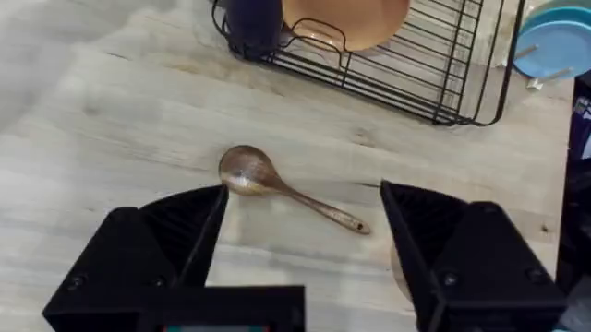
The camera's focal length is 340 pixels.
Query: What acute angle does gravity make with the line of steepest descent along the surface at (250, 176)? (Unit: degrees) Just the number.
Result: 88
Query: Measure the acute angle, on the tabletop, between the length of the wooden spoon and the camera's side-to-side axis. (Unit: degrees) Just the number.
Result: 27
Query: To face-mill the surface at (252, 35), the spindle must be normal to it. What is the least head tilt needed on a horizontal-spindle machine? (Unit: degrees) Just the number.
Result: 4
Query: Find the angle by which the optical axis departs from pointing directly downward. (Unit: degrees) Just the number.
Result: 11
